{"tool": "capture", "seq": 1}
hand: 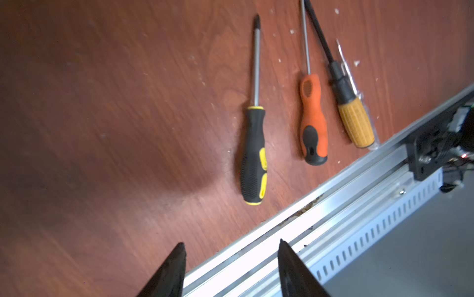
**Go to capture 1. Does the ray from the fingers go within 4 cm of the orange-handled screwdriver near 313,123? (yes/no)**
no

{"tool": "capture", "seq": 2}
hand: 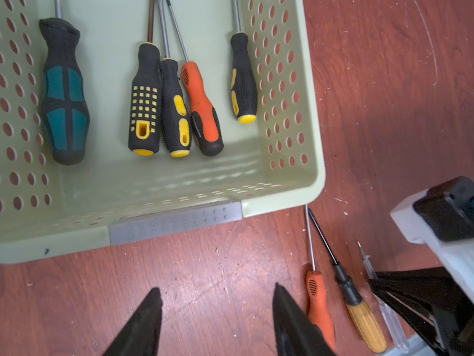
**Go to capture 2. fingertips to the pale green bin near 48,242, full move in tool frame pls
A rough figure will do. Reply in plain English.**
For the jaws to reach the pale green bin near 48,242, they need to travel 9 cm left, 0 cm up and 3 cm forward.

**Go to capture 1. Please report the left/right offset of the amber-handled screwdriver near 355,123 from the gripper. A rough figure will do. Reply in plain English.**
I need to move sideways to line up with the amber-handled screwdriver near 355,123, and the move is 13 cm right.

